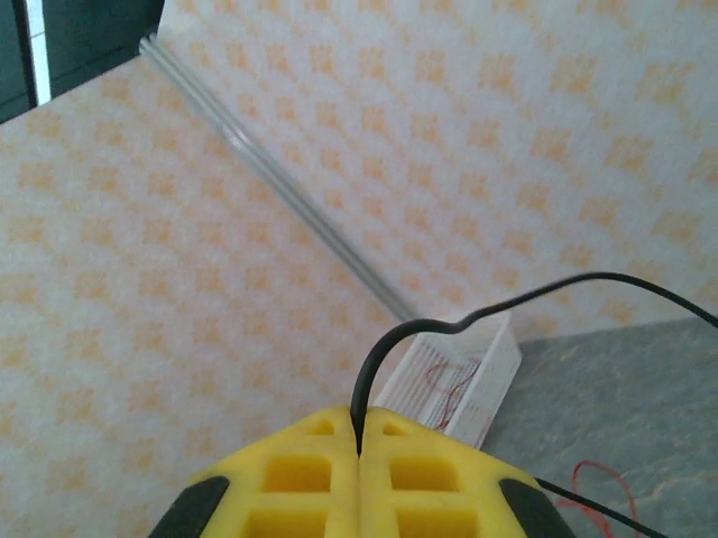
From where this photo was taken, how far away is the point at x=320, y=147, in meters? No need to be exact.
approximately 0.83 m
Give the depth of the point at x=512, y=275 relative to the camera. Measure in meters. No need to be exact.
approximately 0.80 m
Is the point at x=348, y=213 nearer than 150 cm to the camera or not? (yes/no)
yes
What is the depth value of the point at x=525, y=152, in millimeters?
approximately 623 mm
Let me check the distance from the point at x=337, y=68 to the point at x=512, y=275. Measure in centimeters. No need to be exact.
approximately 47 cm
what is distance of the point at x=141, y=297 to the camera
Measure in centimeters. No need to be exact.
approximately 74 cm
